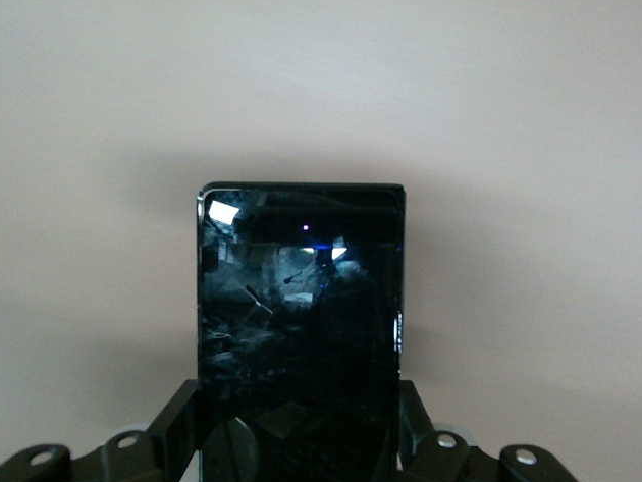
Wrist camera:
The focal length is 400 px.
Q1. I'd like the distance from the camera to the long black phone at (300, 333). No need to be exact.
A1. Roughly 13 cm from the viewpoint.

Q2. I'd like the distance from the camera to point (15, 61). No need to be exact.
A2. Roughly 18 cm from the viewpoint.

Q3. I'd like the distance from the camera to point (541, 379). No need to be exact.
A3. Roughly 20 cm from the viewpoint.

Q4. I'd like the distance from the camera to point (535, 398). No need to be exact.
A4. Roughly 21 cm from the viewpoint.

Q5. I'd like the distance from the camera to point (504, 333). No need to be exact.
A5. Roughly 20 cm from the viewpoint.

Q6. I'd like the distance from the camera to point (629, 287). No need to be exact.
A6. Roughly 19 cm from the viewpoint.

